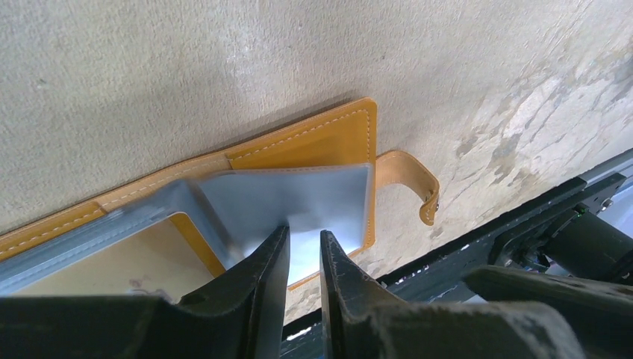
From the viewpoint of this photo, point column 101, row 292 is 12 cm away.
The picture puts point column 435, row 75 at a depth of 14 cm.
The range from the camera to point column 144, row 36 is 8 cm.
The estimated depth of point column 279, row 96 from the camera is 11 cm.
Measured from the camera, the farther of point column 110, row 289 and point column 89, row 171 is point column 110, row 289.
Measured from the camera, point column 271, row 100 is 11 cm away.
